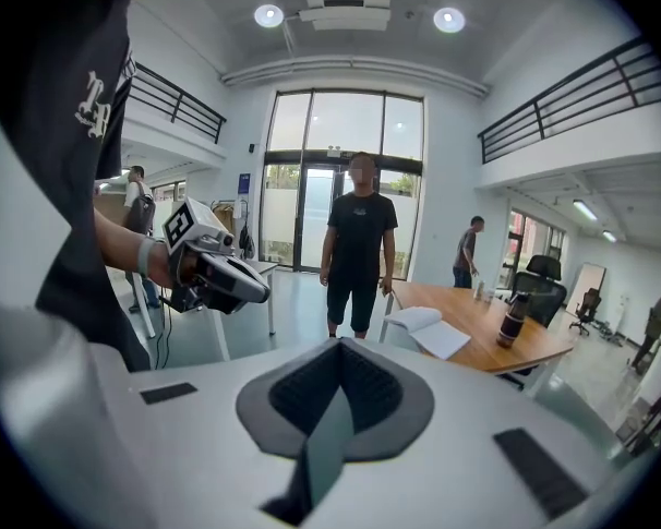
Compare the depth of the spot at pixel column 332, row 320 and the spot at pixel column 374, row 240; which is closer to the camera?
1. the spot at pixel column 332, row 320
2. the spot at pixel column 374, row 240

2.

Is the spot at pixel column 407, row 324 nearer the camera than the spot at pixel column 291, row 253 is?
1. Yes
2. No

1.

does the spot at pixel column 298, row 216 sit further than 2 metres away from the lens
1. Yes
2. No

1.

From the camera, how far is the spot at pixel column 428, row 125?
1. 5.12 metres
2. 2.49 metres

2.

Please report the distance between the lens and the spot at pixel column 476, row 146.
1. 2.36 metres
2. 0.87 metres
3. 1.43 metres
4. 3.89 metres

1.

